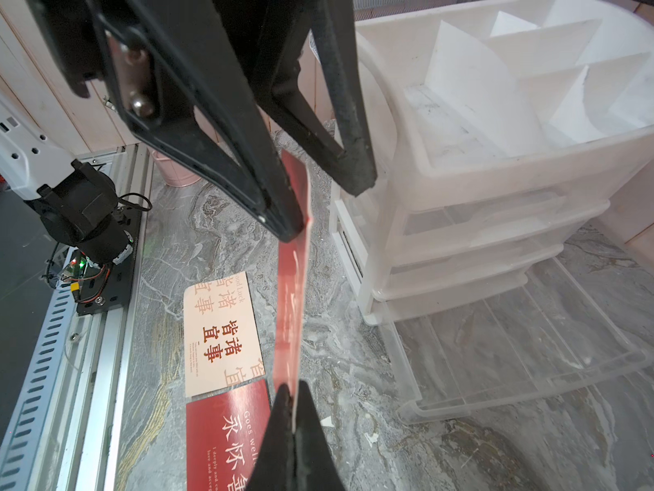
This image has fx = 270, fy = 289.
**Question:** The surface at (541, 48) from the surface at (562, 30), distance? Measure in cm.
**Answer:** It's about 1.8cm.

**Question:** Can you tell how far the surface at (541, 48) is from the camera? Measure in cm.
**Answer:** Around 27.2cm.

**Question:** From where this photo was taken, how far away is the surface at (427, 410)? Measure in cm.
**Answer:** Maybe 31.6cm.

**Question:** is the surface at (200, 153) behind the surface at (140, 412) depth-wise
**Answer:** No.

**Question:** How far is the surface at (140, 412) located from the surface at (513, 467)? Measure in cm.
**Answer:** It's about 39.4cm.

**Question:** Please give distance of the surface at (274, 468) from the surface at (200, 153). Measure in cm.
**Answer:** I'd say 9.1cm.

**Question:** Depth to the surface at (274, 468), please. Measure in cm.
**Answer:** 6.1cm or so.

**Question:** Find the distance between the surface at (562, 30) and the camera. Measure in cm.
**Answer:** Its depth is about 26.9cm.

